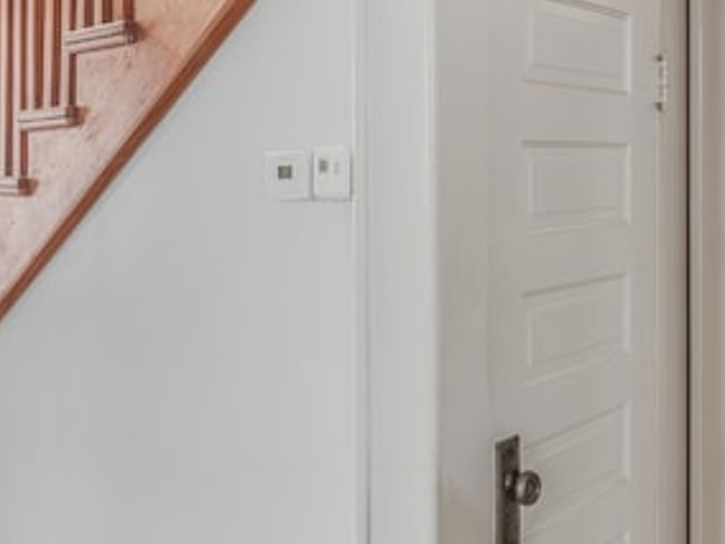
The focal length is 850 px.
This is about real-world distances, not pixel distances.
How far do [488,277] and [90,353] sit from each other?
1.16 m

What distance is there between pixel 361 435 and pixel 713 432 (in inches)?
31.5

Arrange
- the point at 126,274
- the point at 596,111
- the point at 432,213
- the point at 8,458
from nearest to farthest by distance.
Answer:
the point at 432,213
the point at 596,111
the point at 126,274
the point at 8,458

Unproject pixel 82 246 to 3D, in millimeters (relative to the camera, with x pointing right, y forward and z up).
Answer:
(-659, 2047, 68)

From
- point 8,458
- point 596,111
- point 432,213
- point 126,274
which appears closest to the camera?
point 432,213

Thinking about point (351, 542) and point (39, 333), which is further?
point (39, 333)

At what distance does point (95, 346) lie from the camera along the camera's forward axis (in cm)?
203

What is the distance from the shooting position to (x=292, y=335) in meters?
1.50

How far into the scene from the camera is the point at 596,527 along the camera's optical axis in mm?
1526

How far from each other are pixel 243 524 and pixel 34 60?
129 centimetres

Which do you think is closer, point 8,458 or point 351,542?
point 351,542

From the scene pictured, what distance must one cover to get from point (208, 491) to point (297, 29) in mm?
908

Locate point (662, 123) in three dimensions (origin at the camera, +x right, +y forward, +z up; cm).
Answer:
(58, 159, 29)

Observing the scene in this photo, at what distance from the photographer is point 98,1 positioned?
1907 millimetres

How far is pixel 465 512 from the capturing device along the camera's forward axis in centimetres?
124

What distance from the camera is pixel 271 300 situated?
5.04ft

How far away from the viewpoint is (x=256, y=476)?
63.3 inches

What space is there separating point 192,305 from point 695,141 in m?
1.05

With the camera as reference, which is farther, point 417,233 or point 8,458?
point 8,458

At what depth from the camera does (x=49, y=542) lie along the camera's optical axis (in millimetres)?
2235

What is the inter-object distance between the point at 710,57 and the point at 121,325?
1.37 metres

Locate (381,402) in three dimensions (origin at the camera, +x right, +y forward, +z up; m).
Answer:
(0.03, 1.25, -0.18)

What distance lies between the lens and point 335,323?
1.42 m
